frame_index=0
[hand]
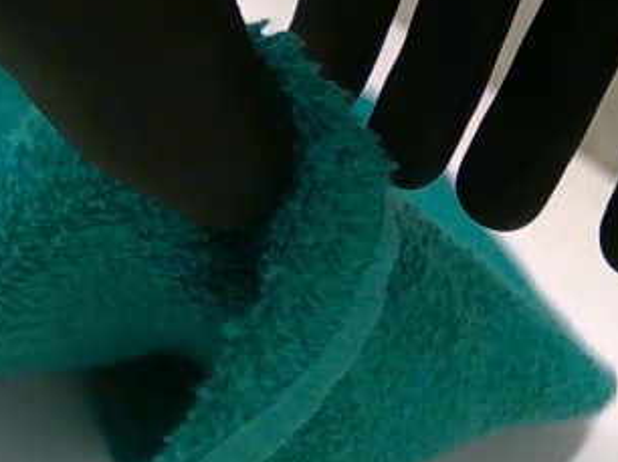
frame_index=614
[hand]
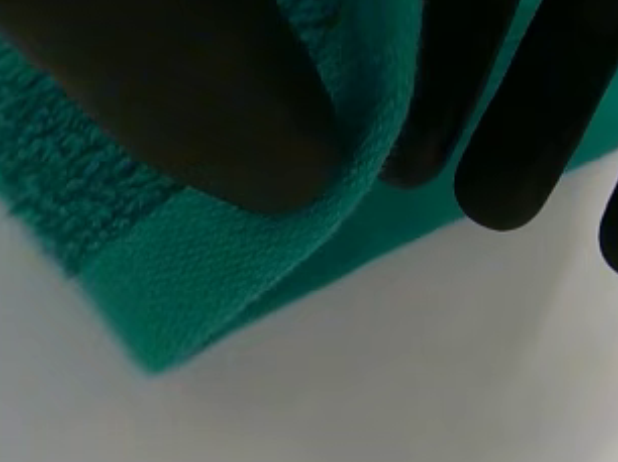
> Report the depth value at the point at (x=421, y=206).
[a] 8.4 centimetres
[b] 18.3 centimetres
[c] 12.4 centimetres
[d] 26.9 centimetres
[b] 18.3 centimetres
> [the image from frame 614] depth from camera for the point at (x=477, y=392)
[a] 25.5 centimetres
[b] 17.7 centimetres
[b] 17.7 centimetres
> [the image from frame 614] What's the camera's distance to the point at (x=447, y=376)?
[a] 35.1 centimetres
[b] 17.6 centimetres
[b] 17.6 centimetres
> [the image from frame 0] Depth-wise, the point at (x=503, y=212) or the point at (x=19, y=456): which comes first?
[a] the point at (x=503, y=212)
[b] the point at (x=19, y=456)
[a] the point at (x=503, y=212)
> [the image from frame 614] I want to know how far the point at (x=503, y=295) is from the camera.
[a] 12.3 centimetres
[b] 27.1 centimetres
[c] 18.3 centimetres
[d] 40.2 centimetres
[c] 18.3 centimetres
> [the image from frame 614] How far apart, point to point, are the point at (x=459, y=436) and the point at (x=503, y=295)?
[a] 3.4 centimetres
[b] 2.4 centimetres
[a] 3.4 centimetres
